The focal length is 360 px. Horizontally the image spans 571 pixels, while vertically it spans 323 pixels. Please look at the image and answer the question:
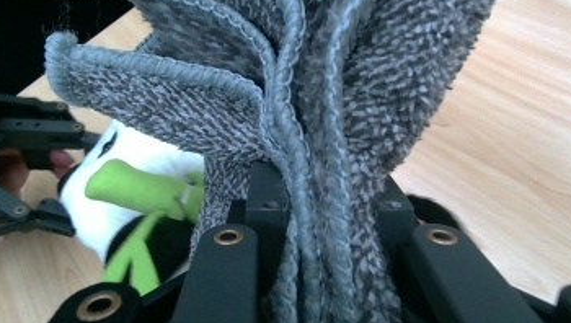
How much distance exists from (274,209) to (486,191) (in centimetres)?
20.8

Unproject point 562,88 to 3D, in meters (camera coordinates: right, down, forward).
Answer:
(0.201, -0.053, 0.256)

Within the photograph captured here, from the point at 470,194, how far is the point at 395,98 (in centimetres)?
18.7

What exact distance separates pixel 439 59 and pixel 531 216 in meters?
0.193

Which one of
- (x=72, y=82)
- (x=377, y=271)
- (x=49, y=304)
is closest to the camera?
(x=377, y=271)

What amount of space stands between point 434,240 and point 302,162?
32 mm

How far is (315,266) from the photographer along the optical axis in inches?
2.91

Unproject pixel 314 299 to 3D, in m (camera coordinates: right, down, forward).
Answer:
(0.006, 0.028, 0.071)

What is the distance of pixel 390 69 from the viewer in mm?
78

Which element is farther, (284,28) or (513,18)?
(513,18)

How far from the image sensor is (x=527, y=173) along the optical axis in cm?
23.3

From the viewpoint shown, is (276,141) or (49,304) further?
(49,304)

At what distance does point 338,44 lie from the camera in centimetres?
7.7

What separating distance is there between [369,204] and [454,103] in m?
0.230

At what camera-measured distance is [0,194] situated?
0.202m

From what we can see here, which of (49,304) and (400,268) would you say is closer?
(400,268)

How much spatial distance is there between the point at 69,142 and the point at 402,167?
9.31 inches

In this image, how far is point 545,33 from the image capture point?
0.283m

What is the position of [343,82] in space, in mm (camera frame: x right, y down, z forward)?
(13, -18, 81)

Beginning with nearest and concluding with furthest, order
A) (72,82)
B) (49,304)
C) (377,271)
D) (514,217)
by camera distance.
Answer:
1. (377,271)
2. (72,82)
3. (514,217)
4. (49,304)

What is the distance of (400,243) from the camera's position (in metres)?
0.076

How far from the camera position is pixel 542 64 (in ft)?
0.887

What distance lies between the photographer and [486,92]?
0.270 m
